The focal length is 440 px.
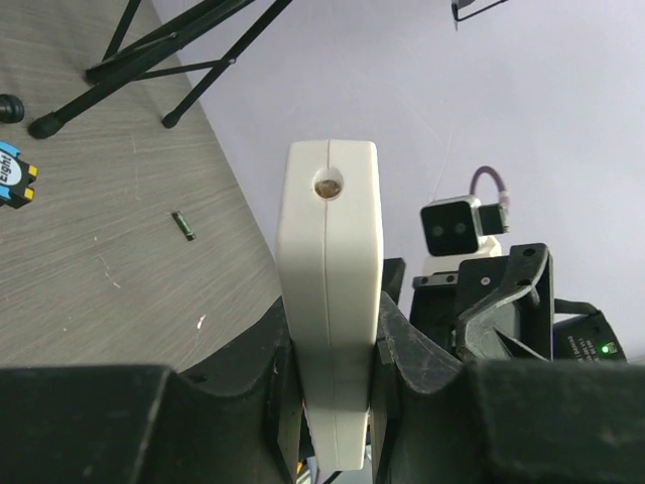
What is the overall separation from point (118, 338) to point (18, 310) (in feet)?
0.316

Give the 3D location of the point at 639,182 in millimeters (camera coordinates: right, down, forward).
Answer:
(531, -100, 699)

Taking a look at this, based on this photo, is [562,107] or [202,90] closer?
[202,90]

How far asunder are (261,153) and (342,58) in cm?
21.6

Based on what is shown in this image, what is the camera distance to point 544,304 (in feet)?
0.816

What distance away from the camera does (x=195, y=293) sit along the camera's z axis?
22.00 inches

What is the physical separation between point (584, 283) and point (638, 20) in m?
0.432

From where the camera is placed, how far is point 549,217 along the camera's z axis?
0.740 metres

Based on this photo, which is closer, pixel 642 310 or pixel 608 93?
pixel 608 93

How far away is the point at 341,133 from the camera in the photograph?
2.507 feet

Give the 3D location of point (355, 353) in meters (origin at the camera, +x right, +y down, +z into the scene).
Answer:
(0.008, 0.025, 0.099)

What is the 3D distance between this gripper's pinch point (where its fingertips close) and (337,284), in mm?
68

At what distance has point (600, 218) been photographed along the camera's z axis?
72.5 cm

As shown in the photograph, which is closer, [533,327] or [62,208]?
[533,327]

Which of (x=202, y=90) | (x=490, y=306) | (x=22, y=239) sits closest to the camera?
(x=490, y=306)

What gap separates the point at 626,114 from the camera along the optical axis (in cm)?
67.8

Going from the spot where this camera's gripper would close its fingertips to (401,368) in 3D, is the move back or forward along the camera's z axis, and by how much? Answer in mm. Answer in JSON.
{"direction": "back", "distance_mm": 71}

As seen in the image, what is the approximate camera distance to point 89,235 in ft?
1.440

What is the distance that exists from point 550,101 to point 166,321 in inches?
26.20

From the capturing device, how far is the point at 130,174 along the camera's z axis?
1.745 feet

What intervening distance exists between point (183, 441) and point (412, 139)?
0.749 m

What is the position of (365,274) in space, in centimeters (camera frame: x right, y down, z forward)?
(0.8, 0.6, 8.0)

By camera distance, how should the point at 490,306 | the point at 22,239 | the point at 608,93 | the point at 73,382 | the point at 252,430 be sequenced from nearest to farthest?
the point at 73,382
the point at 252,430
the point at 490,306
the point at 22,239
the point at 608,93

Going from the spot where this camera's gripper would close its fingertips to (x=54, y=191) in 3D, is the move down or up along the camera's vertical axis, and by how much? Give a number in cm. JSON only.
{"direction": "up", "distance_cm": 6.7}

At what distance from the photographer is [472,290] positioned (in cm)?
27.9

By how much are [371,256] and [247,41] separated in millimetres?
521

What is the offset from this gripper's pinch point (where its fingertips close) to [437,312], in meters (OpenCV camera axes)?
(0.079, 0.031, 0.158)
